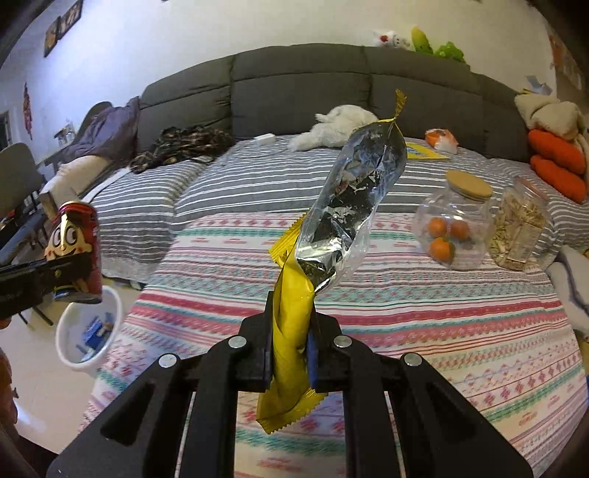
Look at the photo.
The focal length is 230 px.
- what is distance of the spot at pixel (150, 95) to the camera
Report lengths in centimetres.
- 83.1 centimetres
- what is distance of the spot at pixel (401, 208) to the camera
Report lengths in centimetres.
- 40.0 centimetres
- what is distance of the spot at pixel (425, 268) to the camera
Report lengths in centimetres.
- 29.2 centimetres
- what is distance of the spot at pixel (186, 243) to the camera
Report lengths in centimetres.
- 39.5 centimetres
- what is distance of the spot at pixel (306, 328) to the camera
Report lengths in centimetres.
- 8.5 centimetres
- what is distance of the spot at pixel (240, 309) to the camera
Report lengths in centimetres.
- 27.5 centimetres
